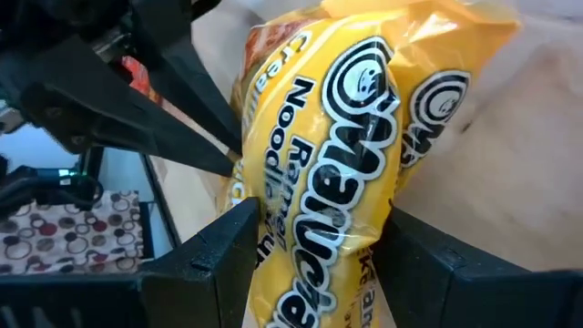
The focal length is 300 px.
the 3d offset from hand to the yellow Maruchan Creamy Chicken packet in hand frame
Right 0.3in, up 2.0in, back 0.7in.
